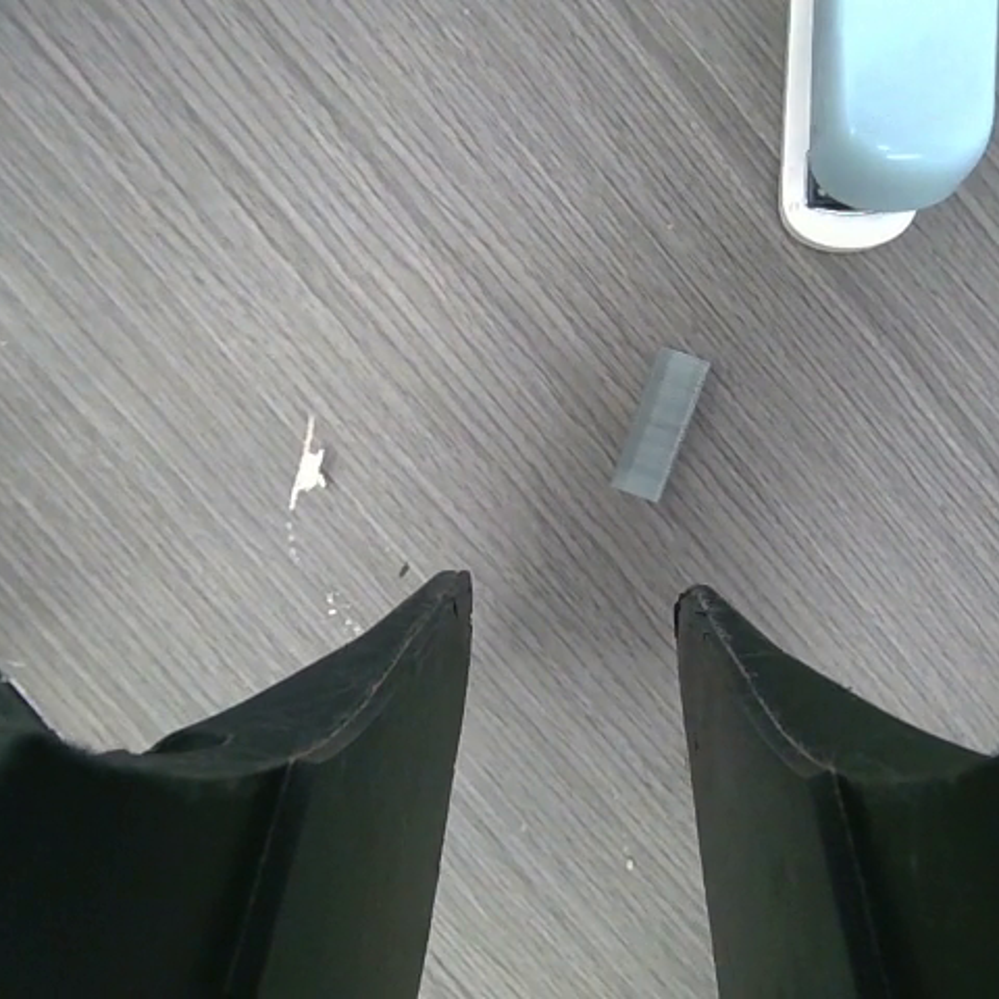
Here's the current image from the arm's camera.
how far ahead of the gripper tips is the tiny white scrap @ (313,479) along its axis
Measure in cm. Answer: 4.9 centimeters more.
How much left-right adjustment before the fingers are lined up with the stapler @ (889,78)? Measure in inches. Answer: I'd say 2.1 inches right.
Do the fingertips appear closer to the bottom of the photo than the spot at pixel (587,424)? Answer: Yes.
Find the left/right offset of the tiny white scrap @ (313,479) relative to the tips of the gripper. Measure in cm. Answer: I'd say 6.4 centimeters left.
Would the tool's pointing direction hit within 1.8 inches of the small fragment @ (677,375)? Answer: Yes
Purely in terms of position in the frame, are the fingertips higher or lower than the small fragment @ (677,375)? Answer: The fingertips are lower in the frame.
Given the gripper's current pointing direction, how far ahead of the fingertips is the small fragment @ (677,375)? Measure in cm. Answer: The small fragment @ (677,375) is 6.3 centimeters ahead.
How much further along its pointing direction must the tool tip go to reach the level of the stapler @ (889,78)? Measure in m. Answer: 0.056 meters.
